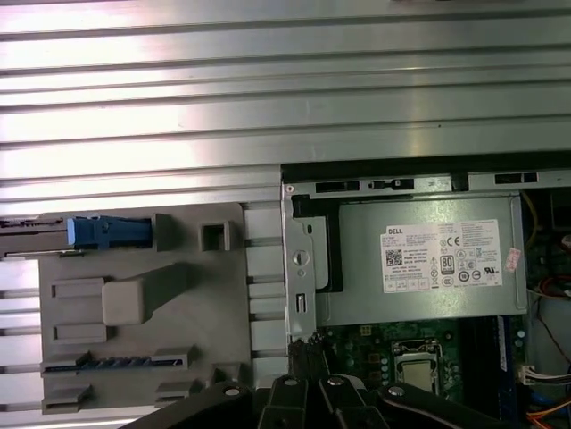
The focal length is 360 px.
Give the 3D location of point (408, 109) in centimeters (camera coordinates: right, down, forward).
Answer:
(13.6, -12.0, 38.6)

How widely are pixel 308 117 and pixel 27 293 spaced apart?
0.36 m

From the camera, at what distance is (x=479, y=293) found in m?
0.22

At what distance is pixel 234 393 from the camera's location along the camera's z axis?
0.11 m

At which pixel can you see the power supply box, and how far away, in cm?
[420, 295], 22.4 cm

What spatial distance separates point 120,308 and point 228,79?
264mm

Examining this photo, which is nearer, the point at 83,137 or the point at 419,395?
the point at 419,395

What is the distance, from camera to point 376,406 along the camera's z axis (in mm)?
114

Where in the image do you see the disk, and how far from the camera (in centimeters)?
[103, 232], 24.8 centimeters

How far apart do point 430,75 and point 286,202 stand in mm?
278

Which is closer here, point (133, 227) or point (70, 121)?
point (133, 227)

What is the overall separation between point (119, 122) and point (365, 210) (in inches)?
11.67

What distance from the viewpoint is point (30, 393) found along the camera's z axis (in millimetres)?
370

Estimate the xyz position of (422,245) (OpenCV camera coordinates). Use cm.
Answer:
(8.8, 1.6, 22.4)

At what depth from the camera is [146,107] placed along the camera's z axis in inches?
15.05

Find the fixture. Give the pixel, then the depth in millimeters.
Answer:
(214,295), 371 millimeters

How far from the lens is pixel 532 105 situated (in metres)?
0.39

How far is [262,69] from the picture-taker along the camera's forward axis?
1.262 feet

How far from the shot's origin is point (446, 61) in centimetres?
38.7

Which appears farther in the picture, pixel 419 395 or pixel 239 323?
pixel 239 323
